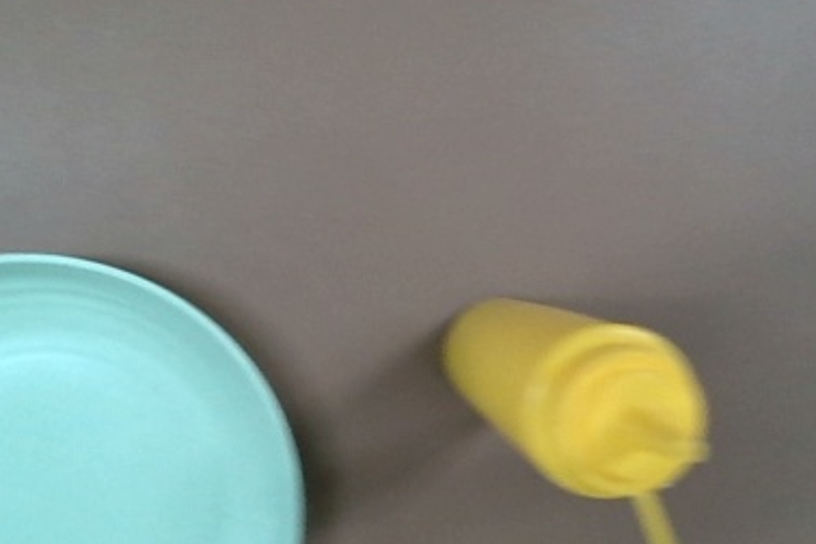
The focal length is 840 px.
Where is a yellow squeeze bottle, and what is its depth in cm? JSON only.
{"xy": [596, 400], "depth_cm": 21.1}
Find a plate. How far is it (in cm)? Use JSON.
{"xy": [7, 422], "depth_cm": 32.2}
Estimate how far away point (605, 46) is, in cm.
35.6
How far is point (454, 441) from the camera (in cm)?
35.7
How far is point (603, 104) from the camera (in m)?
0.358
